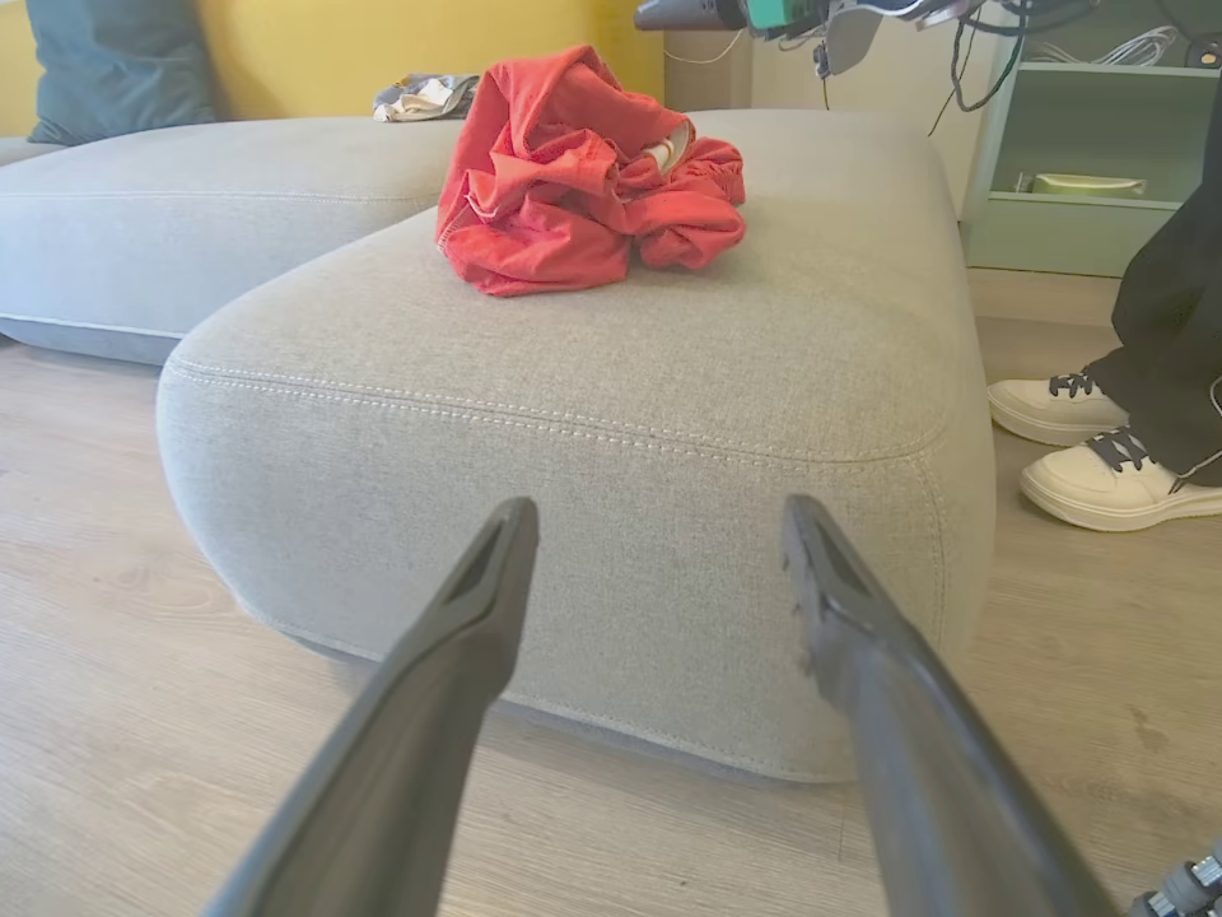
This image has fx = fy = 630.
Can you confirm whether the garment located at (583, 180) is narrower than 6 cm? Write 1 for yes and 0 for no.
0
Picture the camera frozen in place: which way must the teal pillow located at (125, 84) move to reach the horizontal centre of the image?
right
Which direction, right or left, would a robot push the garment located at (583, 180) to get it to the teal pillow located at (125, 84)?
left
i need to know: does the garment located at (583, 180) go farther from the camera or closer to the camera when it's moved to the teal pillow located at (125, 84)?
farther
